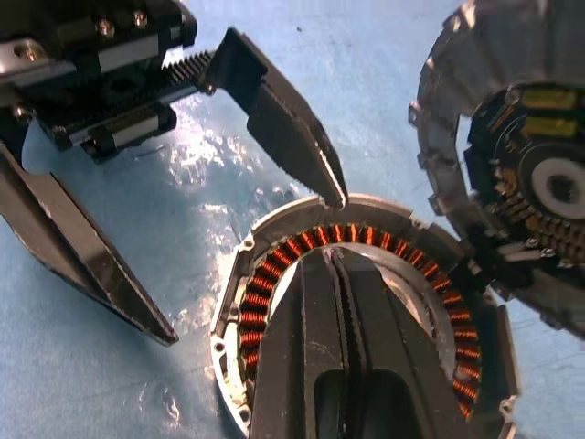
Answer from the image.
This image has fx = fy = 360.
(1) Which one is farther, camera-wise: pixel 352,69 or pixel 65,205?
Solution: pixel 352,69
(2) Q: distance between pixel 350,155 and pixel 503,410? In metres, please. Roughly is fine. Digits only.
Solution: 0.13
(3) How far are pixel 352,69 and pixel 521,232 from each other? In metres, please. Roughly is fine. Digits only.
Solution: 0.16
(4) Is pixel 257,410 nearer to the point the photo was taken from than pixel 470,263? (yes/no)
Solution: yes
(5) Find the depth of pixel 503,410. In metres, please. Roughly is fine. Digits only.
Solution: 0.11
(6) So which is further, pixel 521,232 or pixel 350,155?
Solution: pixel 350,155
